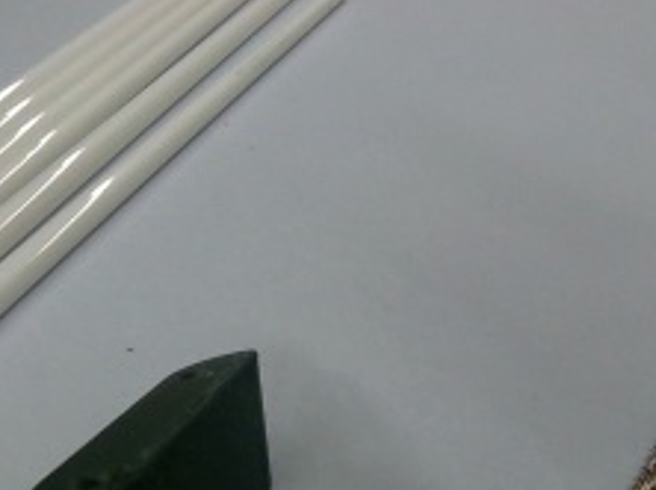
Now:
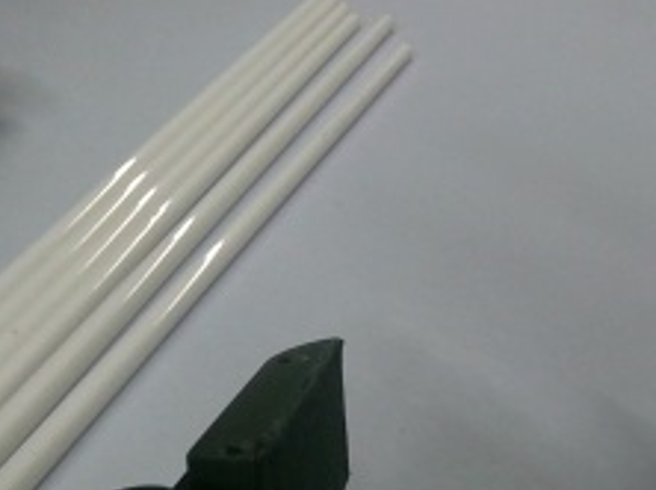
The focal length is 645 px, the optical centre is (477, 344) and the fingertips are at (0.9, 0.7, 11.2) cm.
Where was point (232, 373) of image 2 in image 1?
[112, 331]
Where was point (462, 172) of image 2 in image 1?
[393, 124]
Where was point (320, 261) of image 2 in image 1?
[228, 207]
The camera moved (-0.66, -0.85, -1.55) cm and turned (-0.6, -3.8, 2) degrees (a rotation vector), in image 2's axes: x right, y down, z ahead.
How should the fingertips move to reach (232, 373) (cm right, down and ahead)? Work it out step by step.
Match in image 1: (112, 331)
Lens distortion: small
Corrected for the turn = (112, 331) rotated by (0.6, 3.8, -2) degrees = (166, 336)
Parallax in x = 166 − 232 = -66 px
Pixels from centre = 166 − 477 = -311 px
Depth = (focal length × move right − pixels from centre × move ahead) / parallax = (645 × (-0.66) − (-311) × (-1.55)) / (-66) = (-425.7 − 482.05) / (-66) = -907.75 / (-66) = 13.8 cm
Right of the camera = (x − centre x) × depth / focal length = (232 − 477) × 13.8 / 645 = -5.2 cm
Down from the camera = (y − centre y) × depth / focal length = (373 − 344) × 13.8 / 645 = 0.6 cm
From the fingertips = (right, down, depth) − fingertips = (-5.2, 0.6, 13.8) − (0.9, 0.7, 11.2) = (-6.1, -0.1, 2.6) cm
Would closing now pinch that exact spot? no
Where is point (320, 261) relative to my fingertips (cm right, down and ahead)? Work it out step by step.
Match in image 1: (228, 207)
Lens distortion: small
Corrected for the turn = (228, 207) rotated by (0.6, 3.8, -2) degrees = (271, 211)
Parallax in y = 211 − 261 = -50 px
Pixels from centre = 211 − 344 = -133 px
Depth = (focal length × move down − pixels from centre × move ahead) / parallax = (645 × (-0.85) − (-133) × (-1.55)) / (-50) = (-548.25 − 206.15) / (-50) = -754.4 / (-50) = 15.1 cm
Right of the camera = (x − centre x) × depth / focal length = (320 − 477) × 15.1 / 645 = -3.7 cm
Down from the camera = (y − centre y) × depth / focal length = (261 − 344) × 15.1 / 645 = -1.9 cm
From the fingertips = (right, down, depth) − fingertips = (-3.7, -1.9, 15.1) − (0.9, 0.7, 11.2) = (-4.6, -2.6, 3.9) cm
Would closing now pinch that exact spot? no
